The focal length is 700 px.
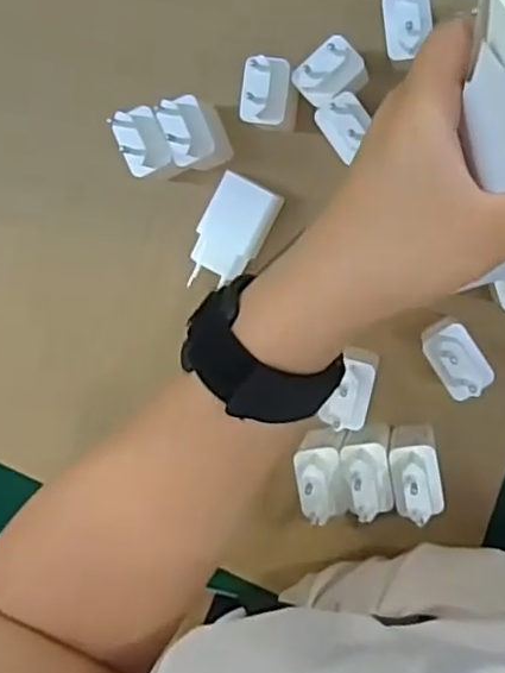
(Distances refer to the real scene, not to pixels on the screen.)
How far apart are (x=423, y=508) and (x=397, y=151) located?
24.0cm

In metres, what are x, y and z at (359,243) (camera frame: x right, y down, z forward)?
(0.035, -0.030, 0.226)

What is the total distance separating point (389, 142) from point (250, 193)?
21.9cm

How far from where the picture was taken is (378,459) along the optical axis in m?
0.42

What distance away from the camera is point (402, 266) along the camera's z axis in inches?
8.88

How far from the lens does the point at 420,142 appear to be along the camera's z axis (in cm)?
21.7

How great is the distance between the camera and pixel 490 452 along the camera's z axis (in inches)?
17.67

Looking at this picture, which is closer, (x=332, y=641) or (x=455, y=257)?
(x=455, y=257)

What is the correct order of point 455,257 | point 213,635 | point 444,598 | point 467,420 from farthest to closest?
point 467,420, point 444,598, point 213,635, point 455,257

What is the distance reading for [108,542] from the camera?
29.0cm

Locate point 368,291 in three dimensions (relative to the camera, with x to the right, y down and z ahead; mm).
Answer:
(39, -15, 230)

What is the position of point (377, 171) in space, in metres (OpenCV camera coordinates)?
(0.041, -0.053, 0.221)

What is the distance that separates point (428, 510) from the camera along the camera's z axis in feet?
1.31

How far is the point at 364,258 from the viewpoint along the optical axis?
0.23 m

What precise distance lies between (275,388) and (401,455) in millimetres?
178

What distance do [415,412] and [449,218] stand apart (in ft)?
0.83

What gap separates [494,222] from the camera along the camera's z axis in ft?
0.71

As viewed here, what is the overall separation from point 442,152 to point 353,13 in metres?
0.27

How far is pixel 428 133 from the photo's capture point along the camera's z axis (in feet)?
0.71

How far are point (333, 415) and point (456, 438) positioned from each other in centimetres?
10.2

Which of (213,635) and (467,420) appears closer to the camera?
(213,635)

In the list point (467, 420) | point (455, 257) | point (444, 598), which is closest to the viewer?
point (455, 257)
